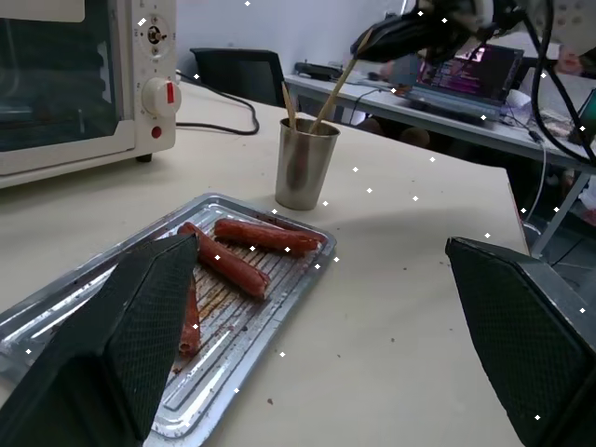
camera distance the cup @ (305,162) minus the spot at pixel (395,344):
131 millimetres
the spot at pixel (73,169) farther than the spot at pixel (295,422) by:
157 millimetres
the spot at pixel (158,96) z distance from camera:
374 millimetres
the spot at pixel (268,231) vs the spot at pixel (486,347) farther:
the spot at pixel (268,231)
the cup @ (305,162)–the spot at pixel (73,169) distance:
220 millimetres
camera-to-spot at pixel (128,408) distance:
63 millimetres
